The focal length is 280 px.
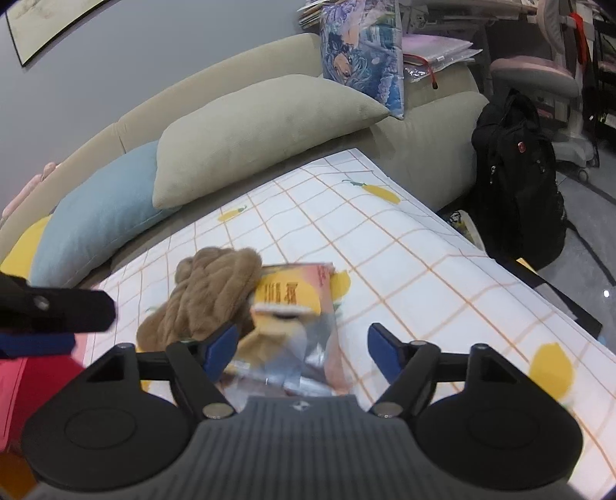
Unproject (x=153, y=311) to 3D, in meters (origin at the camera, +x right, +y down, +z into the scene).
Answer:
(-0.182, 0.063, 0.315)

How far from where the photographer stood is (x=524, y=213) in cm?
48.8

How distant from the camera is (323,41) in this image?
2.106ft

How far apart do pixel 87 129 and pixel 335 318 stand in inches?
56.40

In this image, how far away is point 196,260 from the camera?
26.0 centimetres

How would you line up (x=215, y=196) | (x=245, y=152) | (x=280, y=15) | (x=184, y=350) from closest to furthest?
(x=184, y=350) → (x=245, y=152) → (x=215, y=196) → (x=280, y=15)

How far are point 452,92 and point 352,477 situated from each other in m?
0.81

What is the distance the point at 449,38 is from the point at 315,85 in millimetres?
498

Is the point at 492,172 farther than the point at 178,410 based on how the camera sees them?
Yes

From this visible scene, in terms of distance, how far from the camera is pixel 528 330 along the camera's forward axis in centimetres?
15.6

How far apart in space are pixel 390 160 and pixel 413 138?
0.08 meters

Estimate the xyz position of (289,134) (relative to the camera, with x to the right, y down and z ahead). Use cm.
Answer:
(-2.4, -21.1, 45.7)

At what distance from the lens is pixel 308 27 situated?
1.05 meters

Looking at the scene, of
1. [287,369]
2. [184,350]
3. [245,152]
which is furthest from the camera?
[245,152]

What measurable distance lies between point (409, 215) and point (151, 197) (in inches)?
16.97

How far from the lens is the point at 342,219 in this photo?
0.32m

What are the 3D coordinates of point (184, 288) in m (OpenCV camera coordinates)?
(-0.104, 0.025, 0.238)

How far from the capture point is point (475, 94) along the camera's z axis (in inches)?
23.16

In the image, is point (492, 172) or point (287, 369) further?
point (492, 172)

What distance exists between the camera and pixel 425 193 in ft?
2.03

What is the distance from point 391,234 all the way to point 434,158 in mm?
423

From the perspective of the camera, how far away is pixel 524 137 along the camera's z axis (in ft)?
1.57

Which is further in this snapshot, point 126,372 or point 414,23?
point 414,23
